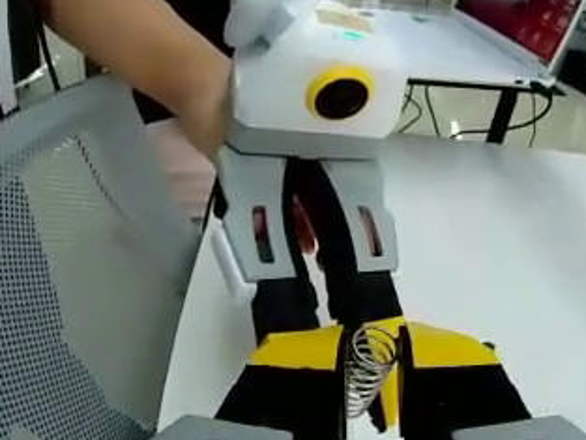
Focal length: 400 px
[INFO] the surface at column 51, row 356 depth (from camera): 0.201 metres
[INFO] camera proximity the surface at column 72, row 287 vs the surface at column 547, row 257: The surface at column 72, row 287
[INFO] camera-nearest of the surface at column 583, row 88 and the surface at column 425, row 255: The surface at column 425, row 255
